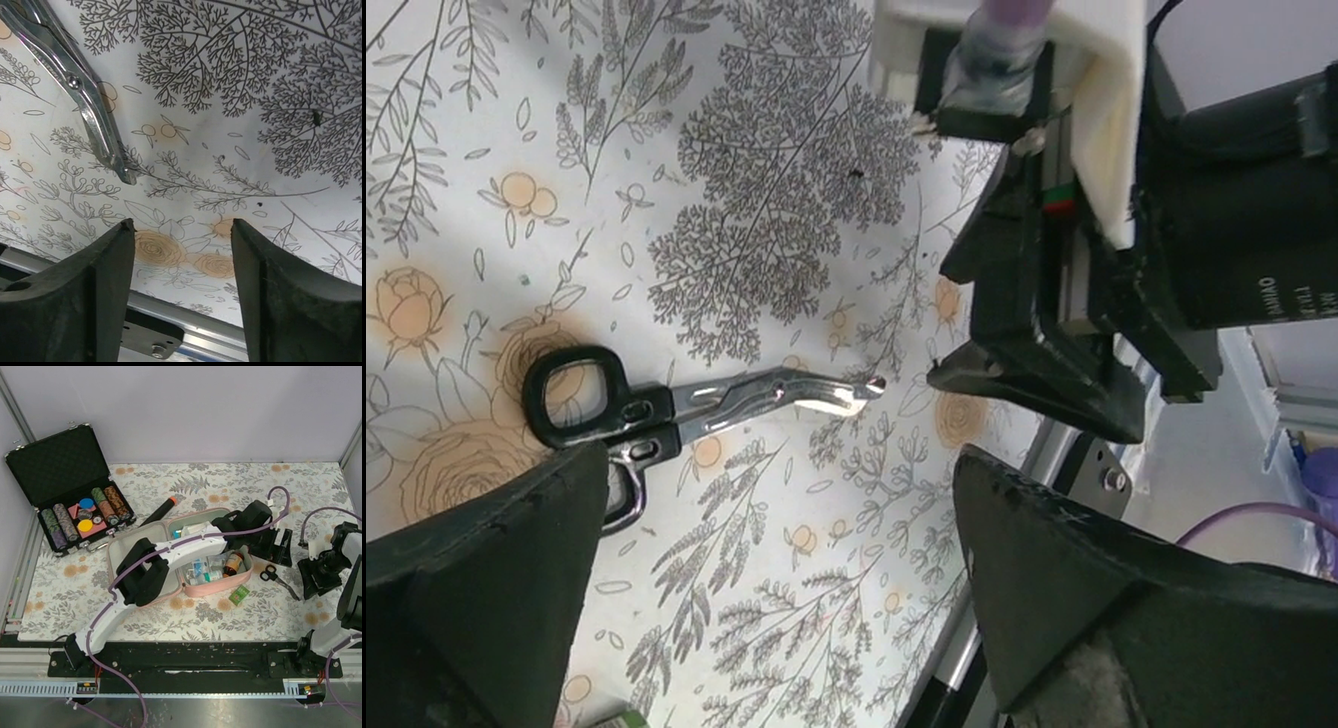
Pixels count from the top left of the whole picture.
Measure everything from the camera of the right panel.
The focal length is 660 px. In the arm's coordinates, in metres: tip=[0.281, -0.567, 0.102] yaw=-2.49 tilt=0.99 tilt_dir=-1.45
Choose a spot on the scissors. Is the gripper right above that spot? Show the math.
Scissors: at (636, 414)
Spot straight below the gripper: (626, 413)
Gap right in the picture: about 0.004 m
Gap up in the picture: about -0.001 m
Picture right, in the arm's axes = (cos(yaw), sin(yaw)) = (cos(-2.49), sin(-2.49)) = (-0.795, -0.606)
Picture up, in the arm's axes = (-sin(yaw), cos(yaw)) = (0.606, -0.795)
Move = gap right * picture right + gap up * picture up = 0.004 * (-0.795, -0.606) + (-0.001) * (0.606, -0.795) = (-0.004, -0.002) m
Target = tip + move = (0.281, -0.567) + (-0.004, -0.002) = (0.277, -0.569) m
Length of the move = sqrt((-0.004)^2 + (-0.002)^2) = 0.004 m
Lined up (within 0.02 m)? 0.004 < 0.02, so yes
